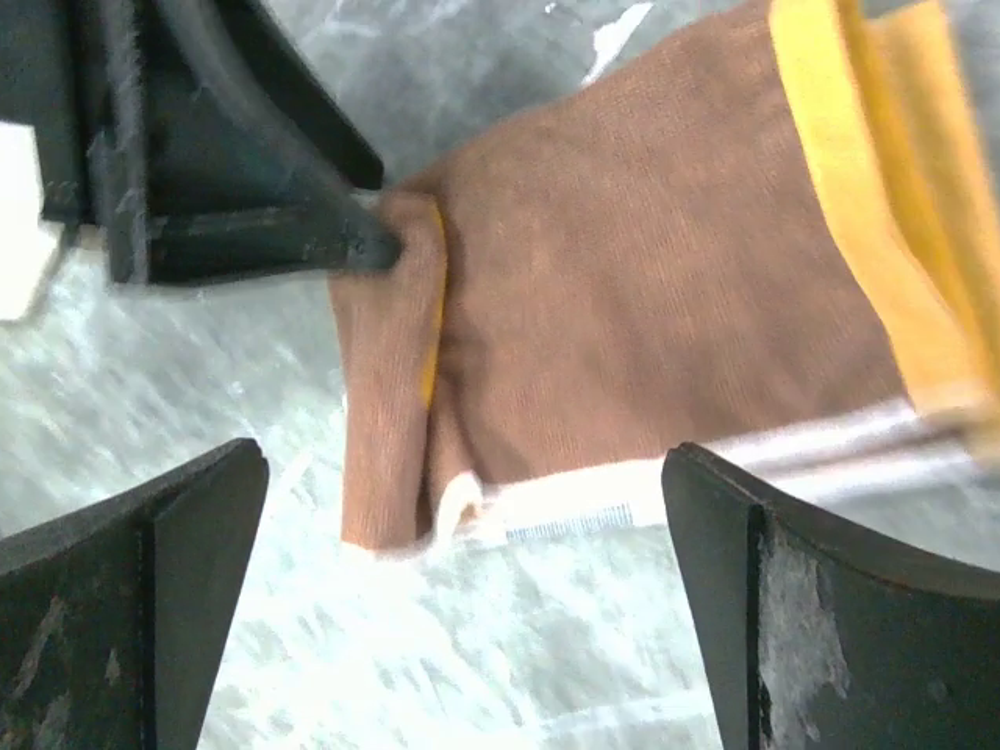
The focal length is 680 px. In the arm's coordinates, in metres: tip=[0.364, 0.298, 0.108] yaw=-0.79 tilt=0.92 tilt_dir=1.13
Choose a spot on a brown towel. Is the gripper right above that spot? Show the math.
Brown towel: at (628, 266)
Where the gripper would land: (576, 423)
Offset right in the picture ≈ 0.018 m
Offset up in the picture ≈ 0.050 m
Picture right, in the arm's axes = (cos(yaw), sin(yaw)) = (cos(-0.79), sin(-0.79)) = (0.704, -0.710)
Picture up, in the arm's axes = (-sin(yaw), cos(yaw)) = (0.710, 0.704)
Move = offset right · picture right + offset up · picture up = 0.018 · (0.704, -0.710) + 0.050 · (0.710, 0.704) = (0.048, 0.022) m
Target = tip + move = (0.364, 0.298) + (0.048, 0.022) = (0.412, 0.320) m
Distance to move = √(0.048² + 0.022²) = 0.053 m
Lined up (within 0.02 m)? 0.053 ≥ 0.02, so no
